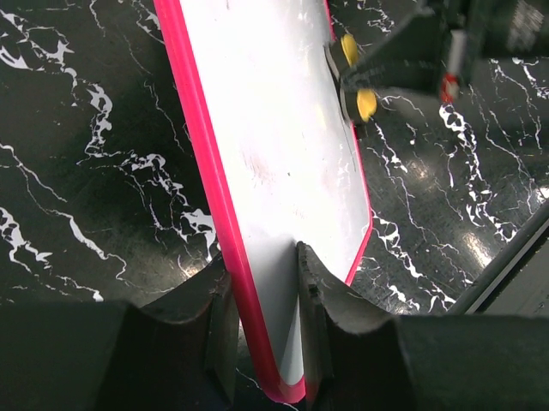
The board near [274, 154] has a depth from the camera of fifteen centimetres.
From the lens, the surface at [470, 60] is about twenty-four centimetres away.
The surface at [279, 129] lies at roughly sixteen centimetres from the camera.
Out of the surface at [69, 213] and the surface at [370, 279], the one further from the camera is the surface at [370, 279].
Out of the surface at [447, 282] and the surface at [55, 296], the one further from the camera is the surface at [447, 282].
